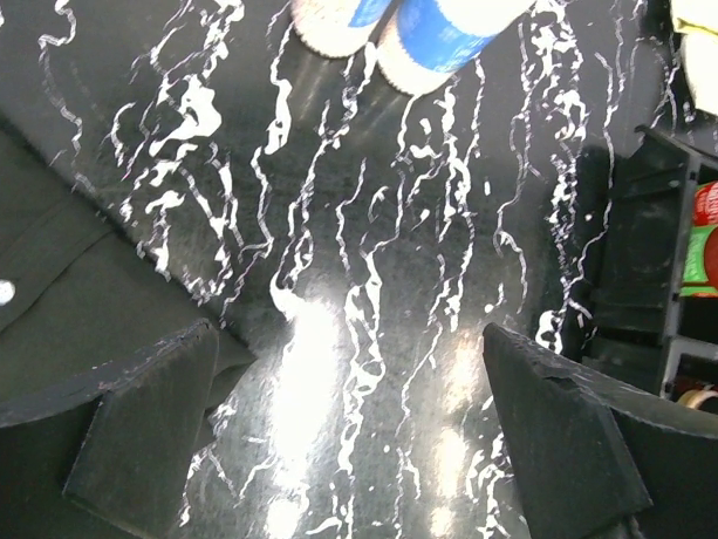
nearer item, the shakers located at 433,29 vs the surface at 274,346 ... shakers located at 433,29
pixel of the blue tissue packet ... not in view
